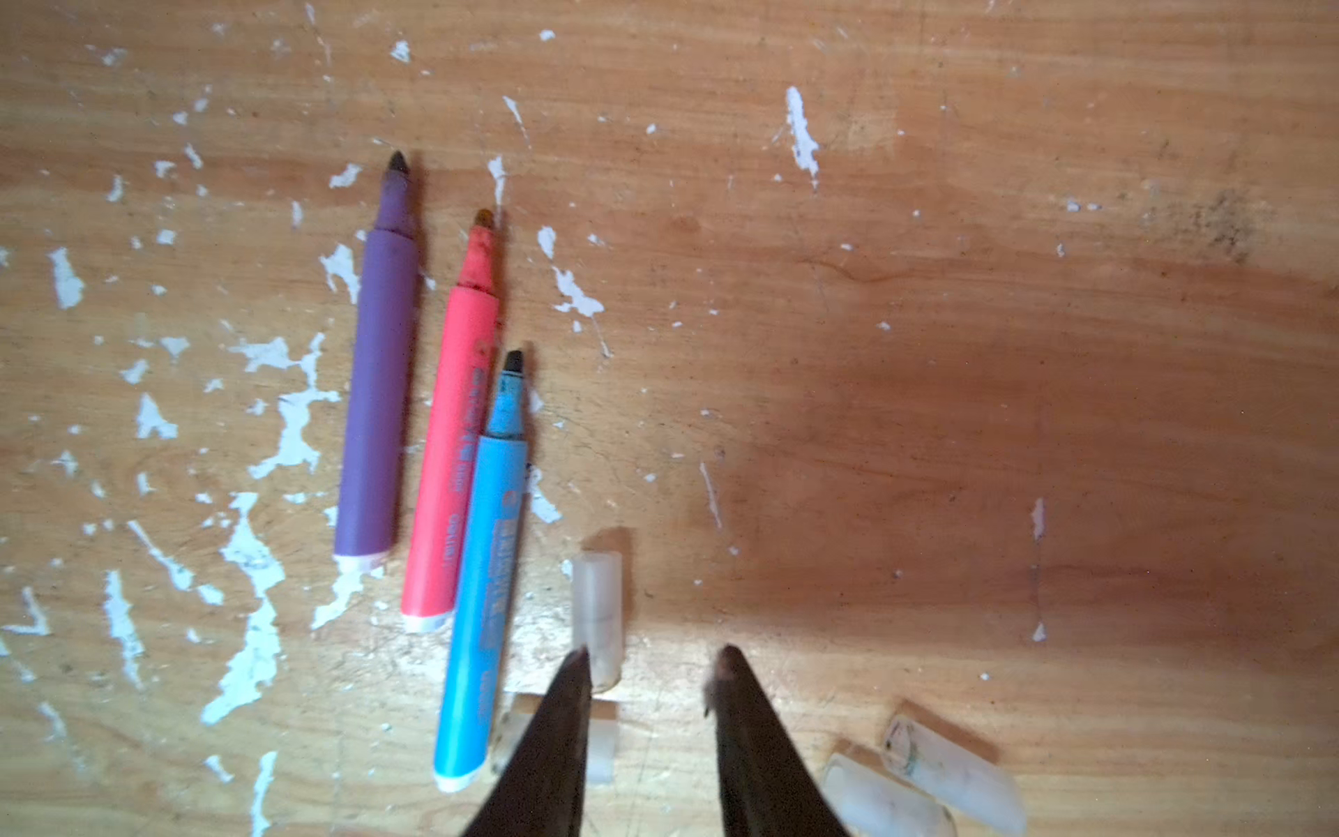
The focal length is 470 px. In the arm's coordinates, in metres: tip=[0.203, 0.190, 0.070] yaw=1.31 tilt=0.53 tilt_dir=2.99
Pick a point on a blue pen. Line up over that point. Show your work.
Blue pen: at (485, 579)
Where the gripper would land: (660, 583)
Gap right in the picture ≈ -0.051 m
Gap up in the picture ≈ 0.005 m
Picture right, in the arm's axes = (cos(yaw), sin(yaw)) = (cos(1.31), sin(1.31)) = (0.258, 0.966)
Picture up, in the arm's axes = (-sin(yaw), cos(yaw)) = (-0.966, 0.258)
Move = gap right × picture right + gap up × picture up = -0.051 × (0.258, 0.966) + 0.005 × (-0.966, 0.258) = (-0.018, -0.048) m
Goal = tip + move = (0.203, 0.190) + (-0.018, -0.048) = (0.185, 0.142) m
Distance to move = √((-0.018)² + (-0.048)²) = 0.051 m
Already lined up (within 0.02 m)? 0.051 ≥ 0.02, so no
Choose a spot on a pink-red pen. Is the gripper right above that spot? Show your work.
Pink-red pen: at (452, 448)
Where the gripper would land: (660, 583)
Gap right in the picture ≈ -0.062 m
Gap up in the picture ≈ 0.041 m
Picture right, in the arm's axes = (cos(yaw), sin(yaw)) = (cos(1.31), sin(1.31)) = (0.258, 0.966)
Picture up, in the arm's axes = (-sin(yaw), cos(yaw)) = (-0.966, 0.258)
Move = gap right × picture right + gap up × picture up = -0.062 × (0.258, 0.966) + 0.041 × (-0.966, 0.258) = (-0.056, -0.049) m
Goal = tip + move = (0.203, 0.190) + (-0.056, -0.049) = (0.147, 0.141) m
Distance to move = √((-0.056)² + (-0.049)²) = 0.074 m
Lined up (within 0.02 m)? 0.074 ≥ 0.02, so no
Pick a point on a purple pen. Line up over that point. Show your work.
Purple pen: at (377, 391)
Where the gripper would land: (660, 583)
Gap right in the picture ≈ -0.085 m
Gap up in the picture ≈ 0.058 m
Picture right, in the arm's axes = (cos(yaw), sin(yaw)) = (cos(1.31), sin(1.31)) = (0.258, 0.966)
Picture up, in the arm's axes = (-sin(yaw), cos(yaw)) = (-0.966, 0.258)
Move = gap right × picture right + gap up × picture up = -0.085 × (0.258, 0.966) + 0.058 × (-0.966, 0.258) = (-0.078, -0.067) m
Goal = tip + move = (0.203, 0.190) + (-0.078, -0.067) = (0.125, 0.123) m
Distance to move = √((-0.078)² + (-0.067)²) = 0.103 m
Already lined up (within 0.02 m)? 0.103 ≥ 0.02, so no
